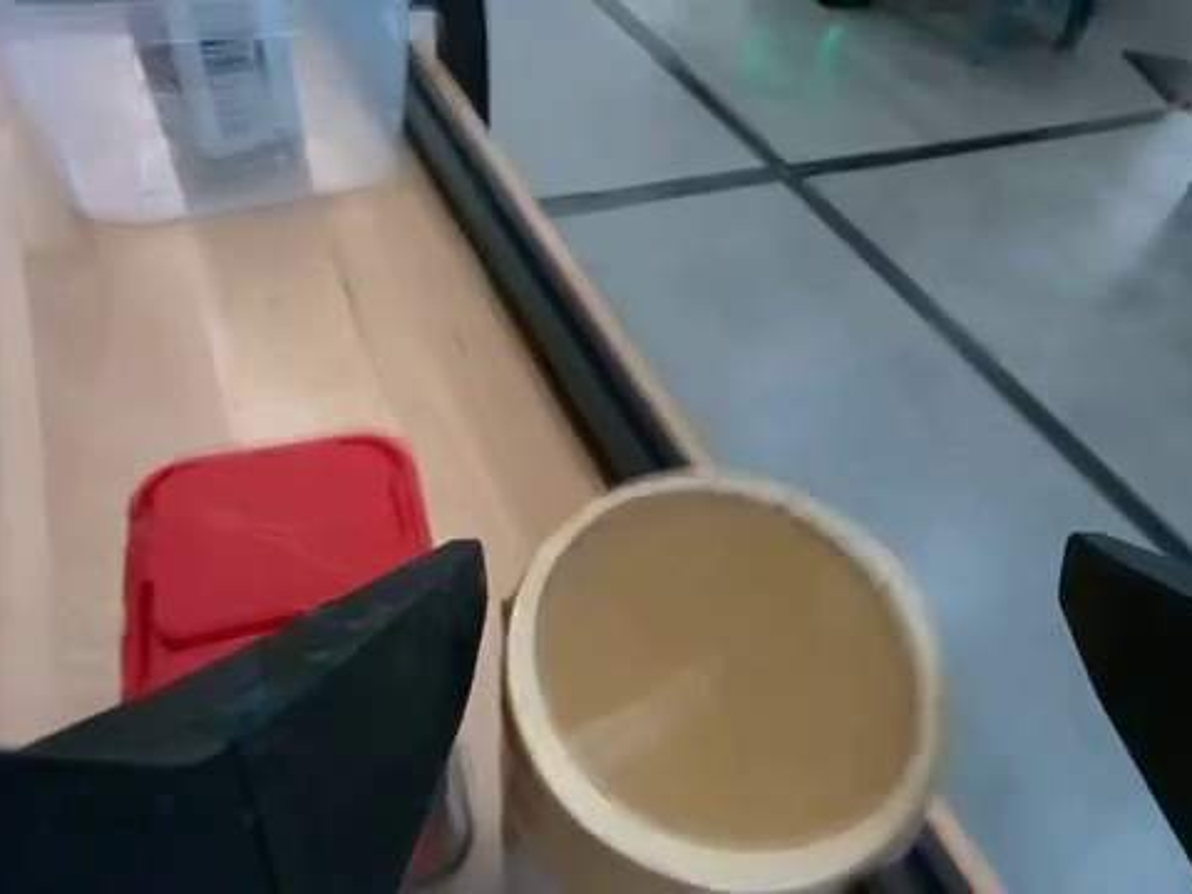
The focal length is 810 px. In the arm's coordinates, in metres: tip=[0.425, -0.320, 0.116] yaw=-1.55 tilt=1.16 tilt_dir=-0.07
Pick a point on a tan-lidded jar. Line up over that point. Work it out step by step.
Tan-lidded jar: pixel (726, 696)
Spot straight below the gripper: (760, 606)
Offset right in the picture ~ -0.004 m
Offset up in the picture ~ -0.011 m
Picture right, in the arm's axes = (cos(yaw), sin(yaw)) = (cos(-1.55), sin(-1.55)) = (0.021, -1.000)
Picture up, in the arm's axes = (-sin(yaw), cos(yaw)) = (1.000, 0.021)
Move = offset right * picture right + offset up * picture up = -0.004 * (0.021, -1.000) + (-0.011) * (1.000, 0.021) = (-0.011, 0.004) m
Target = tip + move = (0.425, -0.320) + (-0.011, 0.004) = (0.414, -0.316) m
Length of the move = sqrt((-0.011)**2 + 0.004**2) = 0.012 m
Lined up already (within 0.02 m)? 0.012 < 0.02, so yes
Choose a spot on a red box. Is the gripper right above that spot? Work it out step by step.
Red box: pixel (269, 525)
Spot straight below the gripper: (760, 606)
Offset right in the picture ~ -0.078 m
Offset up in the picture ~ 0.024 m
Picture right, in the arm's axes = (cos(yaw), sin(yaw)) = (cos(-1.55), sin(-1.55)) = (0.021, -1.000)
Picture up, in the arm's axes = (-sin(yaw), cos(yaw)) = (1.000, 0.021)
Move = offset right * picture right + offset up * picture up = -0.078 * (0.021, -1.000) + 0.024 * (1.000, 0.021) = (0.022, 0.079) m
Target = tip + move = (0.425, -0.320) + (0.022, 0.079) = (0.447, -0.241) m
Length of the move = sqrt(0.022**2 + 0.079**2) = 0.082 m
Lined up (within 0.02 m)? 0.082 >= 0.02, so no
